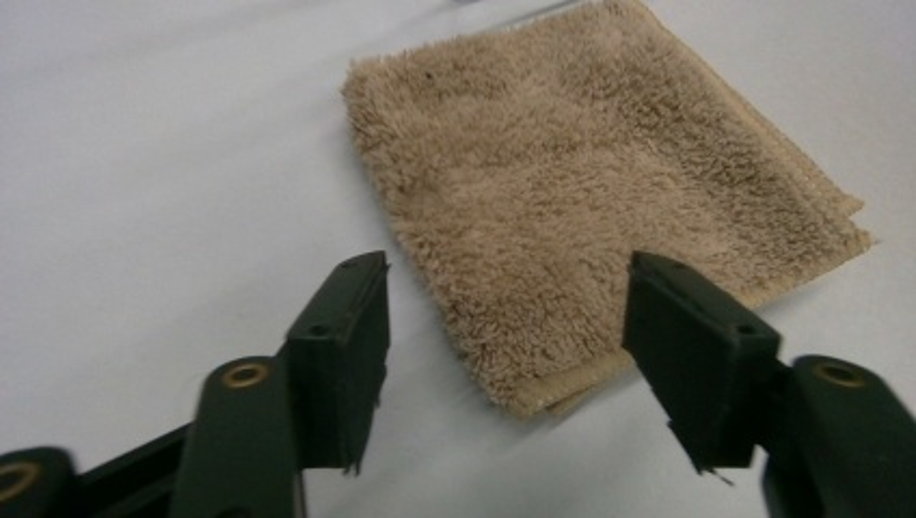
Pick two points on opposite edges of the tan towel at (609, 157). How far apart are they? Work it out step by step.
Actual size ≈ 12.0 cm
Opposite edges: (414, 260), (734, 92)
Apparent size = √((734 - 414)² + (260 - 92)²) = 361 px
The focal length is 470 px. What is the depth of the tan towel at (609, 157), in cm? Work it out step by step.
Distance = focal length · actual size / apparent size = 470 · 12.0 / 361 = 15.6 cm
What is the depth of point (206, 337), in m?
0.132
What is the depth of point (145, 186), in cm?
15.3
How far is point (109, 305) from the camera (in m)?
0.134
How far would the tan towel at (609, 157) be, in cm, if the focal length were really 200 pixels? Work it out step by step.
Distance = focal length · actual size / apparent size = 200 · 12.0 / 361 = 6.6 cm
